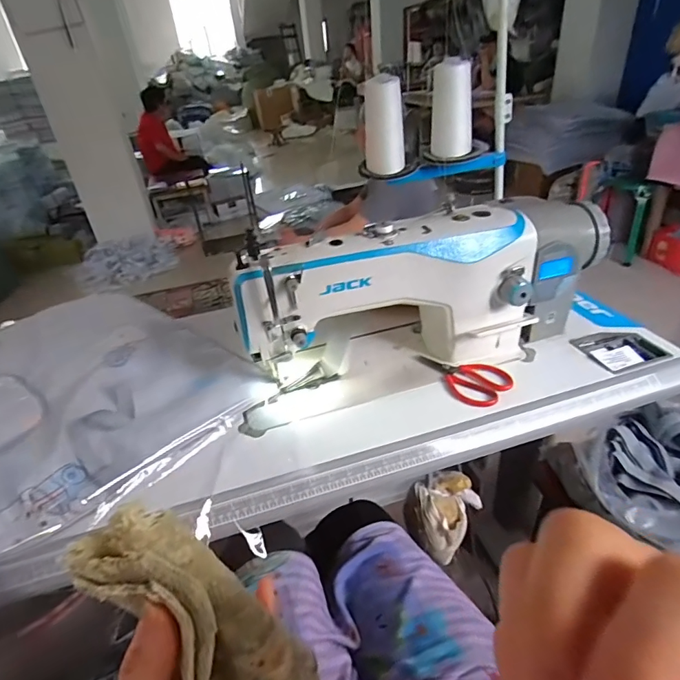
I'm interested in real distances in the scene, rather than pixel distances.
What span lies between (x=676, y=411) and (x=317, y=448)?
0.696m

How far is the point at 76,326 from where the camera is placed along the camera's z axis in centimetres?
93.9

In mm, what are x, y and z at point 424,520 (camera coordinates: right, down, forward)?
(139, 297, 734)

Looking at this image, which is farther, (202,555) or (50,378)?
(50,378)

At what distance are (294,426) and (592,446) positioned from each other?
1.780 ft

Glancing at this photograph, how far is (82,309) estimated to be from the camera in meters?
1.017

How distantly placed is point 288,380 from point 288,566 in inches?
10.93

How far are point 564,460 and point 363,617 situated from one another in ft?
1.734

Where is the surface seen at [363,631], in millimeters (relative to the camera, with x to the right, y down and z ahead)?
(31, 382, 585)

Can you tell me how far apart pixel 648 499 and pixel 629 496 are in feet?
0.089

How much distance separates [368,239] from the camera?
63.0 cm

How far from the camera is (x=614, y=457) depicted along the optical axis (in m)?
0.785

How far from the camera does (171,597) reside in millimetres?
223

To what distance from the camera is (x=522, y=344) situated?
2.494 feet

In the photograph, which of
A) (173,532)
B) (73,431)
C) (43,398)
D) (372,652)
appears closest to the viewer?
(173,532)

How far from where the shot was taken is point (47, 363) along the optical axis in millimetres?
814

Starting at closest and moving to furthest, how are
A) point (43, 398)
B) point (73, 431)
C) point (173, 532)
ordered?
point (173, 532) → point (73, 431) → point (43, 398)

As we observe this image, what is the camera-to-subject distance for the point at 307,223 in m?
2.884

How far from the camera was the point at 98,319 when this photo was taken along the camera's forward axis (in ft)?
3.148

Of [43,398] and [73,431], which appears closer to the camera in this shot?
[73,431]

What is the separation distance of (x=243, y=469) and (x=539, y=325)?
0.527m

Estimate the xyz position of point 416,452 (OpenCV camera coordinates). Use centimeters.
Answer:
(10.4, 15.3, 60.6)

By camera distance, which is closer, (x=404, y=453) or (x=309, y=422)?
(x=404, y=453)
